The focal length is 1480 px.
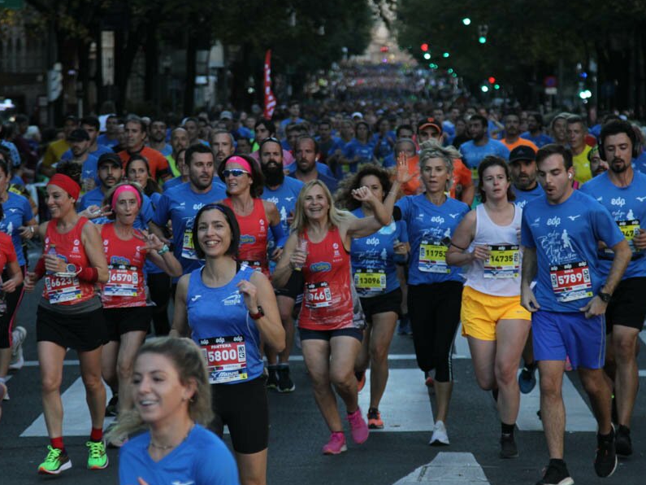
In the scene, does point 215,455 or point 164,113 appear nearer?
point 215,455

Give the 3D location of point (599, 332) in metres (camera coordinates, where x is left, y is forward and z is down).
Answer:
(-1.53, 8.20, 0.50)

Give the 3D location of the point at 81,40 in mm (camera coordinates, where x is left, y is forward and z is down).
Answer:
(6214, 38112, -5199)

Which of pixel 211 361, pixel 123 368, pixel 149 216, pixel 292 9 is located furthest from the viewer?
pixel 292 9

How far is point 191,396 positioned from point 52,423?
14.0 ft

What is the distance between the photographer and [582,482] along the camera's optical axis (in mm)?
8292

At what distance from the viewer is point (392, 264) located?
32.7 ft

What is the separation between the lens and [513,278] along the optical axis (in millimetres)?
8893

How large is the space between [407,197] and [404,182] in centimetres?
30

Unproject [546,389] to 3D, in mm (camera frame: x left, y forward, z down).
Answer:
(-1213, 8030, 796)

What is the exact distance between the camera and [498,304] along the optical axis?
29.1 feet

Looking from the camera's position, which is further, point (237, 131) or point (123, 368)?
point (237, 131)

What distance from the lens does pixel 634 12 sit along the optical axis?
1452 inches

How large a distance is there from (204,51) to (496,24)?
31.2 feet

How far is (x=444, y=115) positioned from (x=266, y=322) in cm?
3944

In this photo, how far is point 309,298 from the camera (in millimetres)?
8935

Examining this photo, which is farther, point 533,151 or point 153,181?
point 153,181

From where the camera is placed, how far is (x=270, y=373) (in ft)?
37.6

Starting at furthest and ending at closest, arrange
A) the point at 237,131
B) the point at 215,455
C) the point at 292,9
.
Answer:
the point at 292,9
the point at 237,131
the point at 215,455

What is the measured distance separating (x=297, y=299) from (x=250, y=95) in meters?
66.3

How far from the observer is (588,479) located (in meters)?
8.35

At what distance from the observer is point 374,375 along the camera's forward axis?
985 cm

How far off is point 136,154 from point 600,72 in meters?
52.2
